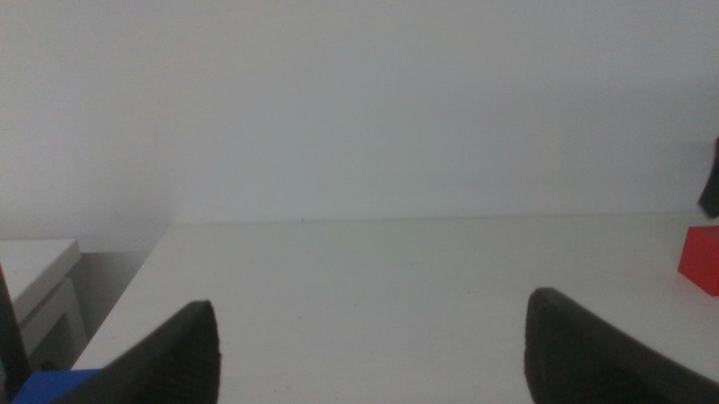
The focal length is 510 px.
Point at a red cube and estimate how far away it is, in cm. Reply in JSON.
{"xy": [700, 254], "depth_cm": 49.8}
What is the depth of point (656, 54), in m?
0.592
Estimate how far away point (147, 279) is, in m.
0.541
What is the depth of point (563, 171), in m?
0.644
